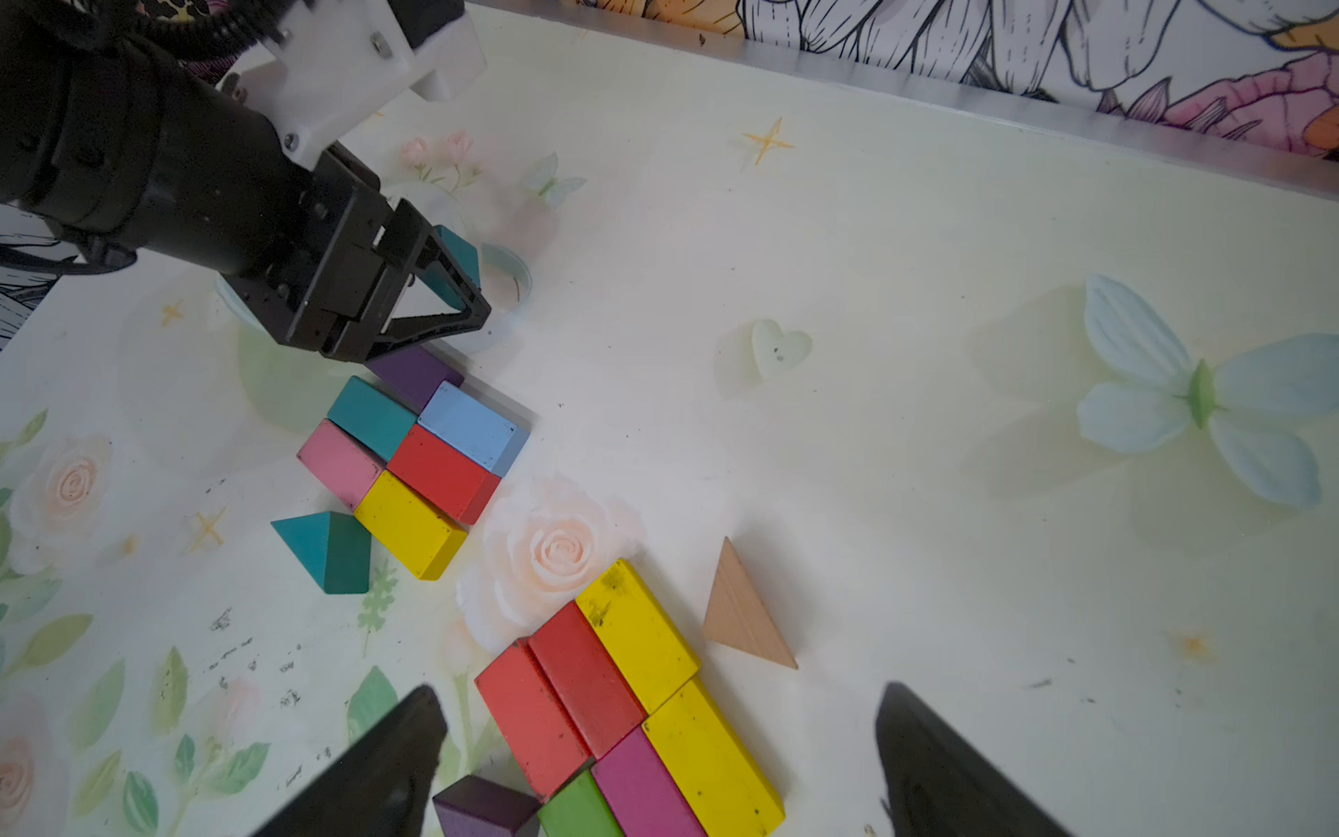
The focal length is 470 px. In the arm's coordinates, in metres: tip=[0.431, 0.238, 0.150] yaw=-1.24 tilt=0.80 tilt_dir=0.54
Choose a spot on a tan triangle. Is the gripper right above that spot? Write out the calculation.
Tan triangle: at (741, 626)
Where the gripper would land: (720, 647)
Gap right in the picture ≈ 0.012 m
Gap up in the picture ≈ 0.010 m
Picture right, in the arm's axes = (cos(yaw), sin(yaw)) = (cos(-1.24), sin(-1.24)) = (0.325, -0.946)
Picture up, in the arm's axes = (-sin(yaw), cos(yaw)) = (0.946, 0.325)
Move = gap right × picture right + gap up × picture up = 0.012 × (0.325, -0.946) + 0.010 × (0.946, 0.325) = (0.013, -0.008) m
Target = tip + move = (0.431, 0.238) + (0.013, -0.008) = (0.444, 0.230) m
Distance to move = √(0.013² + (-0.008)²) = 0.015 m
Lined up (within 0.02 m)? 0.015 < 0.02, so yes
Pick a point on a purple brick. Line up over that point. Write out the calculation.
Purple brick: at (411, 370)
Where the gripper would land: (720, 647)
Gap right in the picture ≈ -0.178 m
Gap up in the picture ≈ 0.140 m
Picture right, in the arm's axes = (cos(yaw), sin(yaw)) = (cos(-1.24), sin(-1.24)) = (0.325, -0.946)
Picture up, in the arm's axes = (-sin(yaw), cos(yaw)) = (0.946, 0.325)
Move = gap right × picture right + gap up × picture up = -0.178 × (0.325, -0.946) + 0.140 × (0.946, 0.325) = (0.075, 0.214) m
Target = tip + move = (0.431, 0.238) + (0.075, 0.214) = (0.506, 0.452) m
Distance to move = √(0.075² + 0.214²) = 0.227 m
Lined up before moving (within 0.02 m)? 0.227 ≥ 0.02, so no
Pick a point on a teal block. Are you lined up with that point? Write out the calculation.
Teal block: at (328, 538)
Where the gripper would land: (720, 647)
Gap right in the picture ≈ -0.203 m
Gap up in the picture ≈ 0.046 m
Picture right, in the arm's axes = (cos(yaw), sin(yaw)) = (cos(-1.24), sin(-1.24)) = (0.325, -0.946)
Picture up, in the arm's axes = (-sin(yaw), cos(yaw)) = (0.946, 0.325)
Move = gap right × picture right + gap up × picture up = -0.203 × (0.325, -0.946) + 0.046 × (0.946, 0.325) = (-0.022, 0.207) m
Target = tip + move = (0.431, 0.238) + (-0.022, 0.207) = (0.409, 0.445) m
Distance to move = √((-0.022)² + 0.207²) = 0.208 m
Lined up (within 0.02 m)? 0.208 ≥ 0.02, so no
